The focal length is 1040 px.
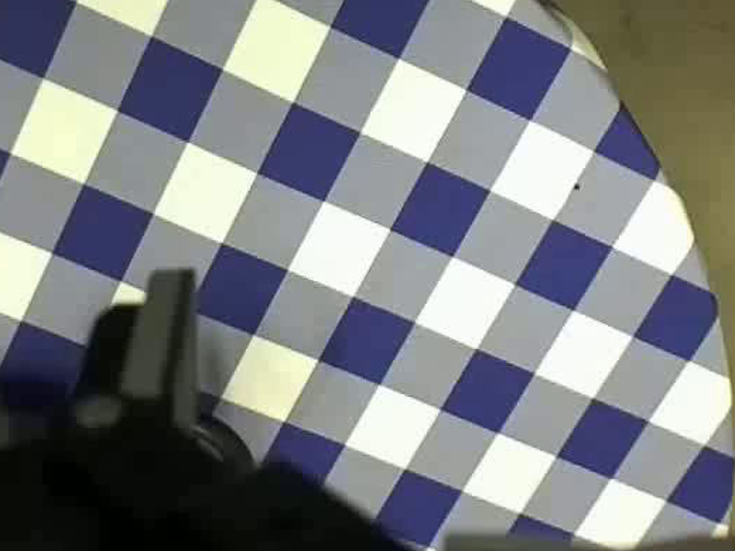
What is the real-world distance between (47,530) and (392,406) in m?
0.504

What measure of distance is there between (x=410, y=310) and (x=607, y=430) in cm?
14.7

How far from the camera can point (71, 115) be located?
51.5 centimetres

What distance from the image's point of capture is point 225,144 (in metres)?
0.534

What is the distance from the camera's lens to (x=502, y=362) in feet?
2.004

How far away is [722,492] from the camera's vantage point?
2.200ft

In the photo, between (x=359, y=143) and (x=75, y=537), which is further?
(x=359, y=143)

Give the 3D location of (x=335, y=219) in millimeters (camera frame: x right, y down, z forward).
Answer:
(-18, -30, 560)

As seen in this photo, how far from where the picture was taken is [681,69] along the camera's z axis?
1.345 metres

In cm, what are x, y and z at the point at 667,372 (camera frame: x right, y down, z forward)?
(17.4, 5.6, 63.0)

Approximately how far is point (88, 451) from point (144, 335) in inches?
1.03

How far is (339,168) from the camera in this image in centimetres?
54.9

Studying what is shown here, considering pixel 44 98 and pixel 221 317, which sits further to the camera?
pixel 221 317

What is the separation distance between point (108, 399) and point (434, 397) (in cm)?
50.7

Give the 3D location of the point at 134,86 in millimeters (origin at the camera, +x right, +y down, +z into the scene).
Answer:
(-118, -96, 515)

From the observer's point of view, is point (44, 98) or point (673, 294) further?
point (673, 294)

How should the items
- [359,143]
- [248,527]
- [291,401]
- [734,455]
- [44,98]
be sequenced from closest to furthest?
[248,527], [44,98], [359,143], [291,401], [734,455]

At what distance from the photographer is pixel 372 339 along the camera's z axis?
0.592m

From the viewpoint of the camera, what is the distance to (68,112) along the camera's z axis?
20.25 inches

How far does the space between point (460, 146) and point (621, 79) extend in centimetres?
84.9

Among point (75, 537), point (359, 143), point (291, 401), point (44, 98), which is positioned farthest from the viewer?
point (291, 401)

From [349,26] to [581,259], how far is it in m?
0.188

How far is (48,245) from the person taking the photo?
540mm
